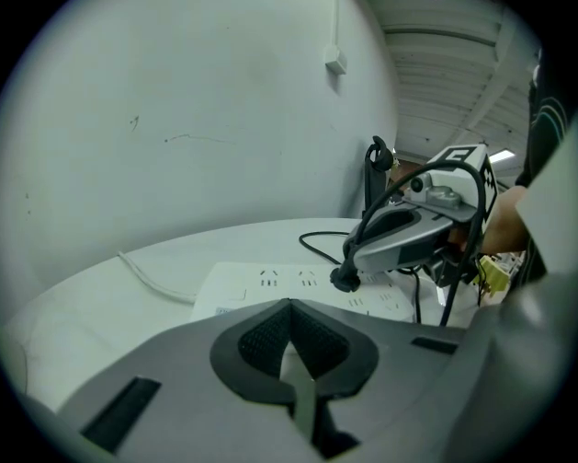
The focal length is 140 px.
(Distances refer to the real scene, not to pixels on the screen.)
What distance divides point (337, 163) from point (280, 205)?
371mm

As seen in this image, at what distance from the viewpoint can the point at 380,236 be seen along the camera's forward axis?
0.12 metres

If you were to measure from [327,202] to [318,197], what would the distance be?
0.308 ft

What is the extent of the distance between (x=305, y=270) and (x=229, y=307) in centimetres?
9.1

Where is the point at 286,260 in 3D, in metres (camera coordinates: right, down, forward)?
(-0.005, 0.047, 0.224)

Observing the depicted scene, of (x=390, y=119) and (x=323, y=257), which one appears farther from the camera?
(x=390, y=119)

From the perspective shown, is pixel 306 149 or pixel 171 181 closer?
pixel 171 181

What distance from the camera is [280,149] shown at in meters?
0.35

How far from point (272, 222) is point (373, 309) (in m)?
0.30

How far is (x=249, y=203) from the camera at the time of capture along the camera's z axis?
34.5cm

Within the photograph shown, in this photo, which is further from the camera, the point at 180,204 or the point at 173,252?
the point at 180,204

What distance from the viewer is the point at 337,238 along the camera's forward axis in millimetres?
315

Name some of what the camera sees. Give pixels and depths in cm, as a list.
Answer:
- white power strip (257, 280): 14.2 cm

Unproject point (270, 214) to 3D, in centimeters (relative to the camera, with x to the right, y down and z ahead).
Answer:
(-5.5, -5.2, 40.8)

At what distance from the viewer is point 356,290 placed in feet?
0.46

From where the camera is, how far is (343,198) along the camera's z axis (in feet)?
2.45

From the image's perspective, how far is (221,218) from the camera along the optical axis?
0.30 meters

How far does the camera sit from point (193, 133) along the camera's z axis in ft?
0.64
